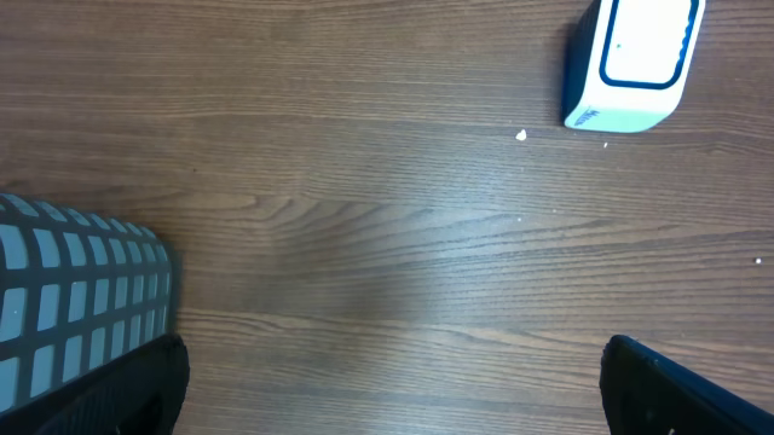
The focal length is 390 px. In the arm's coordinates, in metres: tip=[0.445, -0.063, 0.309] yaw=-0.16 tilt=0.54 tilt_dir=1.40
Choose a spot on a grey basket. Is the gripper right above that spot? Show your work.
Grey basket: at (90, 270)
Where the gripper would land: (384, 278)
Error right in the image: about -0.195 m
Error up in the image: about 0.012 m
Image right, in the arm's axes = (cos(yaw), sin(yaw)) = (cos(-0.16), sin(-0.16)) = (0.987, -0.159)
Image up, in the arm's axes = (-sin(yaw), cos(yaw)) = (0.159, 0.987)
Move = error right * image right + error up * image up = -0.195 * (0.987, -0.159) + 0.012 * (0.159, 0.987) = (-0.191, 0.043) m
New position = tip + move = (0.445, -0.063) + (-0.191, 0.043) = (0.254, -0.020) m
Length of the move = sqrt((-0.191)^2 + 0.043^2) = 0.196 m
Lined up (within 0.02 m)? 0.196 >= 0.02, so no
